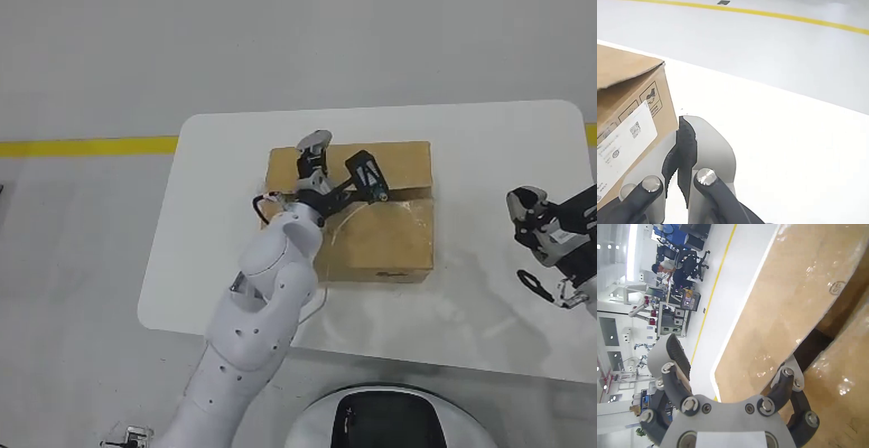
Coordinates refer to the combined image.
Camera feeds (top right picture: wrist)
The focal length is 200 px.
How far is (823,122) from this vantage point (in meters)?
0.40

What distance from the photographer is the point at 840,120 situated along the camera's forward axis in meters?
0.41

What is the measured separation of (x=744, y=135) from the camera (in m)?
0.38

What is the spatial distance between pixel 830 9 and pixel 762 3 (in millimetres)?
642

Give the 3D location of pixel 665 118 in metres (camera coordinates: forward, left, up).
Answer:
(0.301, 0.107, -0.011)

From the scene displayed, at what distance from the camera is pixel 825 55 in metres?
1.66

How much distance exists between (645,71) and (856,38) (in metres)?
1.99

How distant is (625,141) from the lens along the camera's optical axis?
0.746ft

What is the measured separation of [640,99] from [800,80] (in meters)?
1.35

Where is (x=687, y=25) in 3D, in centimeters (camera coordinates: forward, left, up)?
(197.4, 45.3, 85.6)

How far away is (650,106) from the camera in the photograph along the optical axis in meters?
0.26

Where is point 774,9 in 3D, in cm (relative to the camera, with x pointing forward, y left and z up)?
(216.3, -39.6, 100.8)

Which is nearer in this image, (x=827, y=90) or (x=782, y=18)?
(x=827, y=90)

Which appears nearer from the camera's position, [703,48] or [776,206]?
[776,206]

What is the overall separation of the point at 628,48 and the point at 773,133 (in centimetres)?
50.1

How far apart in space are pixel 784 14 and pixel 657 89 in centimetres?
211.4

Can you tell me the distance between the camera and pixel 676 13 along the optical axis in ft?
7.06

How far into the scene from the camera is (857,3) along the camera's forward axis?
2268 mm

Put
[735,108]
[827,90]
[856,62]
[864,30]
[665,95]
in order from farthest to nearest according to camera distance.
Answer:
[864,30]
[856,62]
[827,90]
[735,108]
[665,95]

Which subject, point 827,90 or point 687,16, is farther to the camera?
point 687,16

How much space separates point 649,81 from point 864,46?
6.299ft

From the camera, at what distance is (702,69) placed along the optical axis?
0.50 metres

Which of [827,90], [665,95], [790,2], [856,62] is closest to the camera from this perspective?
[665,95]
